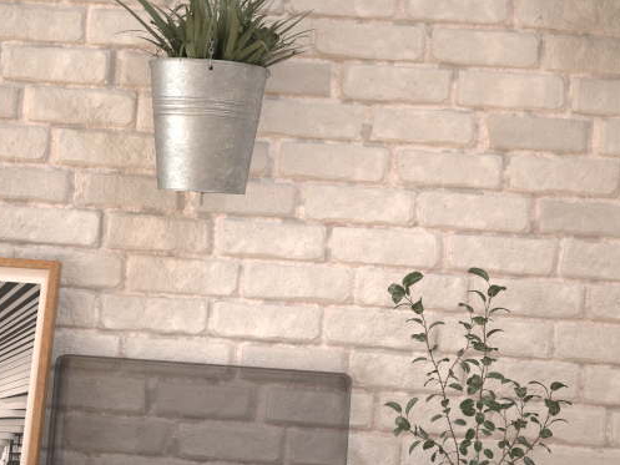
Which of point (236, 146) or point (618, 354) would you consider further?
point (618, 354)

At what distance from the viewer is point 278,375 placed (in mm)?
1930

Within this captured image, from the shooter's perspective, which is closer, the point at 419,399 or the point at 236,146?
the point at 236,146

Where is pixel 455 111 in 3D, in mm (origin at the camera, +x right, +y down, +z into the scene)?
(254, -211, 1911)

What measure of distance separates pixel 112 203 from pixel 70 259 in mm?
124

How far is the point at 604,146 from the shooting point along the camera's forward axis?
6.23ft

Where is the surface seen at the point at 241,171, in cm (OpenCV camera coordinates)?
(-11, -10, 173)

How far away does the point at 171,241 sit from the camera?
6.37ft

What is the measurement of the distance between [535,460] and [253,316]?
1.79ft

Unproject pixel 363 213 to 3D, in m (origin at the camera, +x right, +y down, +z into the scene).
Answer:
(0.09, -0.03, 1.92)

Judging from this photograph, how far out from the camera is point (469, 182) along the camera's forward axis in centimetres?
191

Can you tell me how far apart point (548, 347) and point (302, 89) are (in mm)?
617

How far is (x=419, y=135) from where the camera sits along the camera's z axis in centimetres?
192

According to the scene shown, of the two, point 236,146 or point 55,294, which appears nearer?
point 236,146

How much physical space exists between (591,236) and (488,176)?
21 cm

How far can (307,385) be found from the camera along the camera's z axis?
6.32 ft

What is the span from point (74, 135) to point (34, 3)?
0.25m

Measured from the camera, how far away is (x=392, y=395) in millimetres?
1933

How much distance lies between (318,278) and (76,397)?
47 centimetres

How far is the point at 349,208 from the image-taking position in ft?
6.32

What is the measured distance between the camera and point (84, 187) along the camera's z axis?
1.95 metres
